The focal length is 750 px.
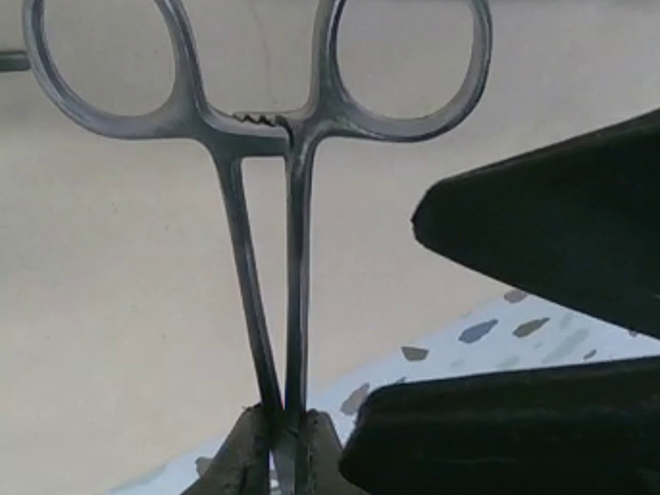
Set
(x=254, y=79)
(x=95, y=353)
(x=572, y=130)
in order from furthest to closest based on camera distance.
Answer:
(x=572, y=130) → (x=95, y=353) → (x=254, y=79)

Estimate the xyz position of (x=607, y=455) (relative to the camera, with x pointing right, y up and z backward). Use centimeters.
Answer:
(3.1, -2.3, -8.2)

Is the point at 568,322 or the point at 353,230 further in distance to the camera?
the point at 568,322

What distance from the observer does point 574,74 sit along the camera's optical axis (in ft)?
0.769

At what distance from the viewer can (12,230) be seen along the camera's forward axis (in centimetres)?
18.7

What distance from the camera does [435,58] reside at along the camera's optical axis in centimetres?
20.7

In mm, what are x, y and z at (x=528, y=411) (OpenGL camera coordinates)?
(23, -19, -85)

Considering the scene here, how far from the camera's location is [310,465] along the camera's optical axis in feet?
0.355

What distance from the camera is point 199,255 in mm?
219

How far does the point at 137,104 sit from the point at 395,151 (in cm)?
7.9

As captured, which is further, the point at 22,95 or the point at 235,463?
the point at 22,95

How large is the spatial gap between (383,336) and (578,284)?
148 millimetres

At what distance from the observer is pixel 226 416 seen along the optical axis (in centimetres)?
28.0

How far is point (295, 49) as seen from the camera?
0.611 feet

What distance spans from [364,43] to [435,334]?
14.7cm

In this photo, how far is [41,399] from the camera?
0.231 meters

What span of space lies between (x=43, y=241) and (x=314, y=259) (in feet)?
0.276

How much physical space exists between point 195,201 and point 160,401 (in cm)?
8.7

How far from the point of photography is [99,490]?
0.276 meters

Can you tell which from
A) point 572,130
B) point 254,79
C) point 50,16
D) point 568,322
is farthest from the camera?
point 568,322

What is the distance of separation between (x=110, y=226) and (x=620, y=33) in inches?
6.33

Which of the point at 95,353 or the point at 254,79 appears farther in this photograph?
the point at 95,353

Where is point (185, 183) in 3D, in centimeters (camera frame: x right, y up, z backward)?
(-3.8, 1.7, -20.0)
